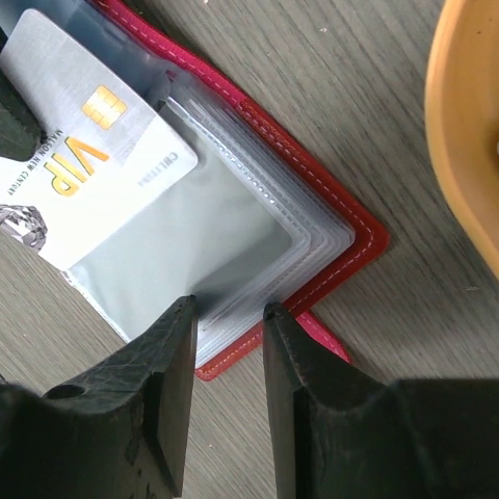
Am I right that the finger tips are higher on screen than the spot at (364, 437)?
Yes

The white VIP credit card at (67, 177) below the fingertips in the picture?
No

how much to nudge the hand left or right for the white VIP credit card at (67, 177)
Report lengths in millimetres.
Left by 51 millimetres

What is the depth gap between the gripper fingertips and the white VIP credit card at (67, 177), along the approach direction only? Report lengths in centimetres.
Roughly 2.9 centimetres

